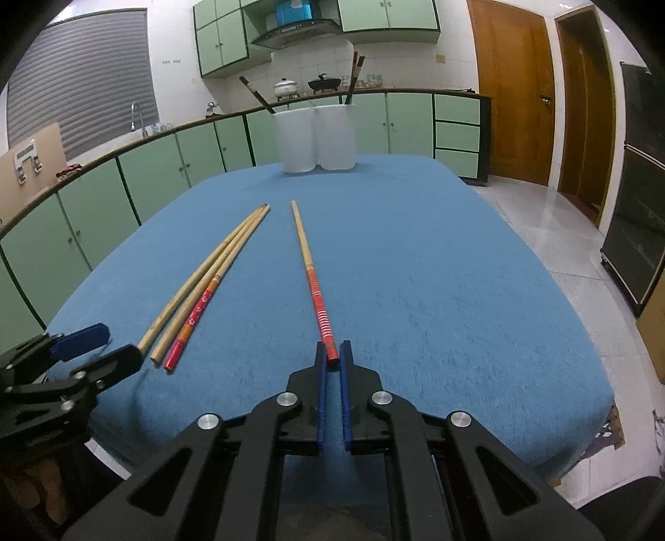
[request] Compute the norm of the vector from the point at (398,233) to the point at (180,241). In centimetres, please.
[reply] ~26.4 cm
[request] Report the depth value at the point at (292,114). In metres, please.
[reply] ~0.370 m
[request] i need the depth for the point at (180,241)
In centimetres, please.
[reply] ~28.6 cm
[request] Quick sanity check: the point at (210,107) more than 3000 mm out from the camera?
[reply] no
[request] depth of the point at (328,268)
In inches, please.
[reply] ~7.8 in
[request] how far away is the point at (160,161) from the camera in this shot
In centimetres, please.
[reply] ~124.9 cm
